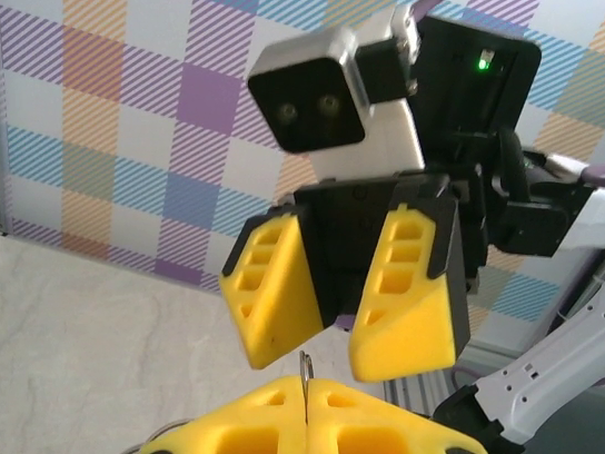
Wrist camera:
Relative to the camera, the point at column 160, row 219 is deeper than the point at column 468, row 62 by 0.54 m.
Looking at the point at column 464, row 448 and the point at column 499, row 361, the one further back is the point at column 499, row 361.
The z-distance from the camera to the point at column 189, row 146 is 0.69 m.
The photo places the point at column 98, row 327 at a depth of 0.61 m.
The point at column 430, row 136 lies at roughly 0.24 m from the camera.
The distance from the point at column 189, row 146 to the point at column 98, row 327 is 0.30 m.
